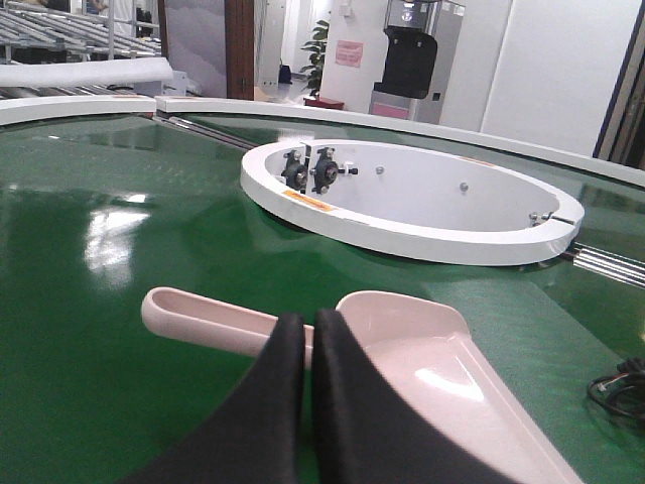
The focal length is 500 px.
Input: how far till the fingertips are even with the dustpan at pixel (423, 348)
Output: The forward distance from the fingertips along the gripper's axis to the dustpan at pixel (423, 348) is 266 mm.
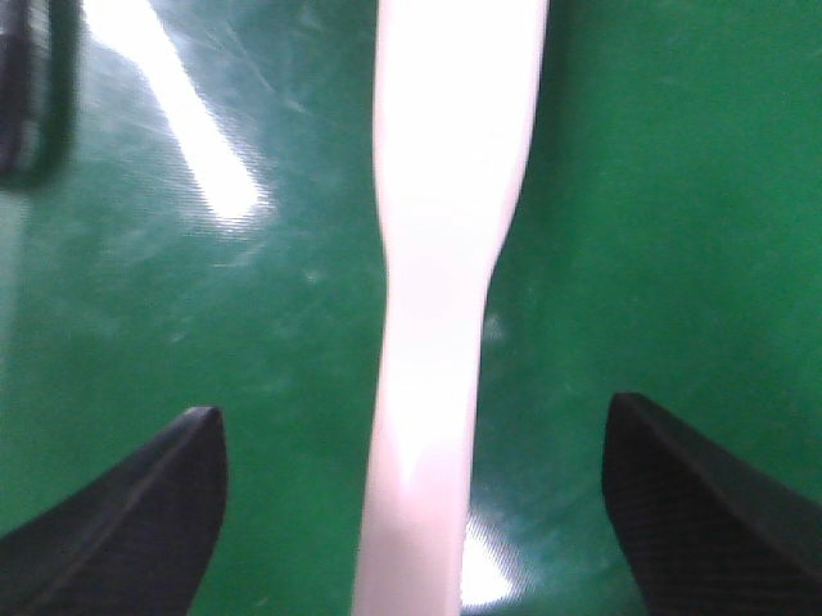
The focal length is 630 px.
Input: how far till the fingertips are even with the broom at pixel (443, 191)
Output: The forward distance from the fingertips along the gripper's axis to the broom at pixel (443, 191) is 42 mm.
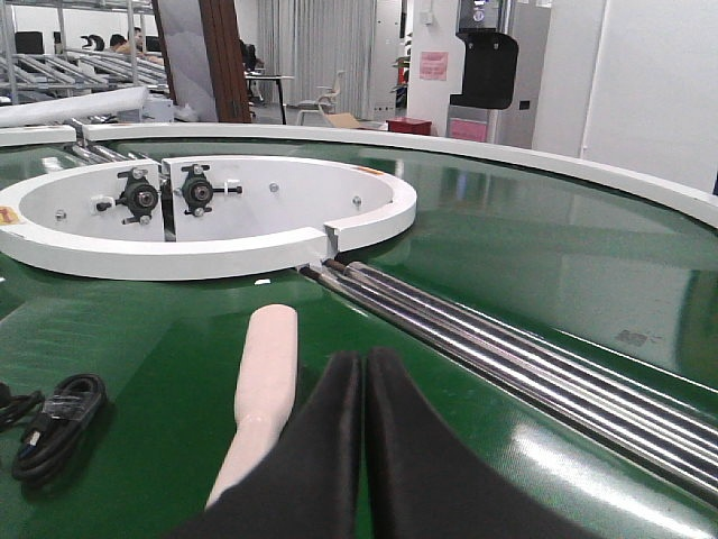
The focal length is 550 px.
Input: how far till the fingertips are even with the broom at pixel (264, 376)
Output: The forward distance from the fingertips along the gripper's axis to the broom at pixel (264, 376) is 200 mm.
